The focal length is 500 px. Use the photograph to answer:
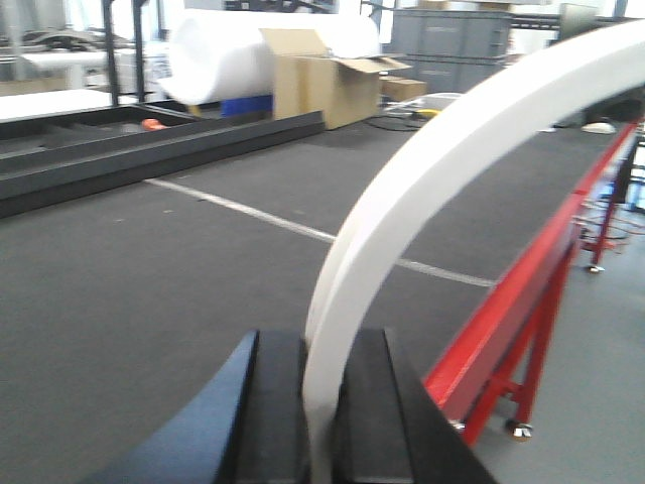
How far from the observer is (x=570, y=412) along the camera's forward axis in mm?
2162

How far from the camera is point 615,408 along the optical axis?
2188 millimetres

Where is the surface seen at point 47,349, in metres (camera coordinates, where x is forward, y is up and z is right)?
(0.617, -0.161, -0.327)

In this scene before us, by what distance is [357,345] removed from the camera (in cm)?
10.2

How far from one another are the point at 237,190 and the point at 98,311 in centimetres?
51.2

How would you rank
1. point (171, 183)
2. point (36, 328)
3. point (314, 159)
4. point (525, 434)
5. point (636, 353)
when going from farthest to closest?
point (636, 353) > point (525, 434) > point (314, 159) > point (171, 183) > point (36, 328)

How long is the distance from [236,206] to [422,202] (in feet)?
3.235

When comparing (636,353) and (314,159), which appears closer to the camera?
(314,159)

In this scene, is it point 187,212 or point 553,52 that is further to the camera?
point 187,212

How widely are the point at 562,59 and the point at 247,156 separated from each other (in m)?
1.429

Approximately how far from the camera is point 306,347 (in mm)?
106

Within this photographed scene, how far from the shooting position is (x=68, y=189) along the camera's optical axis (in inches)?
42.86

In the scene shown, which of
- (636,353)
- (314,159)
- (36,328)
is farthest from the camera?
(636,353)

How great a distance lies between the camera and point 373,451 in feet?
0.238

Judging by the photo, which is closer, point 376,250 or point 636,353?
point 376,250

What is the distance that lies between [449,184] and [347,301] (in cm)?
2.6

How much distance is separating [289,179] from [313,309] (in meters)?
1.141

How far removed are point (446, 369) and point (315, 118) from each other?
1.310 meters

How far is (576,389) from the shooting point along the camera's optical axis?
2.300 m

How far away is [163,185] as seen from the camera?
1.183 m

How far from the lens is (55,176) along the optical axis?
1.067 m

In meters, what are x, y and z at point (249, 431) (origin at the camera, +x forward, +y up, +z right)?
(0.078, -0.033, -0.010)

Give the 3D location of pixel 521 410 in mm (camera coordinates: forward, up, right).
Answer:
(2029, -778, 850)
